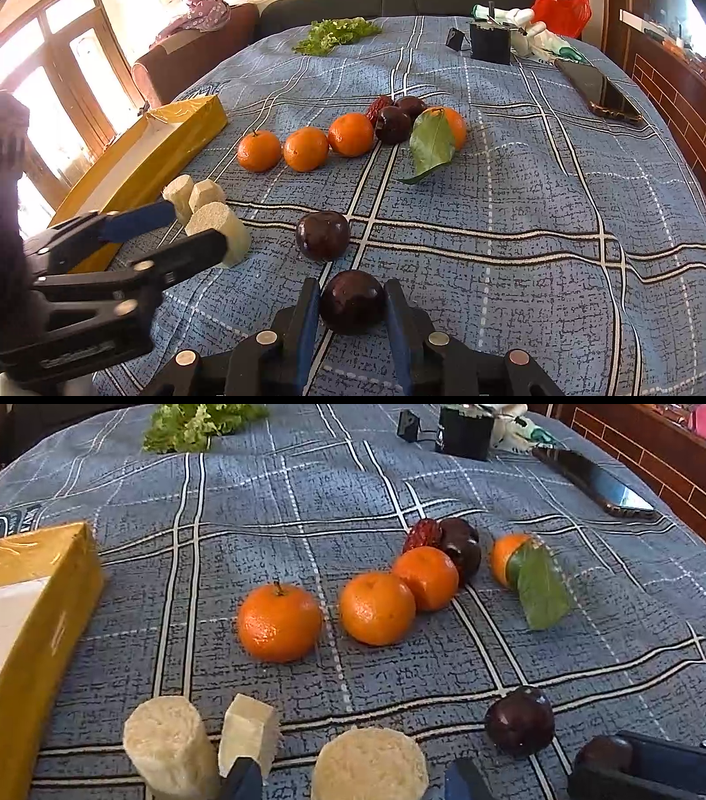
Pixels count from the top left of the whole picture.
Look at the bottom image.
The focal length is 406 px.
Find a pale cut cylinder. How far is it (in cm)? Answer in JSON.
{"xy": [369, 788], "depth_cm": 11.3}
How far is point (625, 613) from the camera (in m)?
0.214
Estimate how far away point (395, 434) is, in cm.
41.0
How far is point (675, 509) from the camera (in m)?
0.721
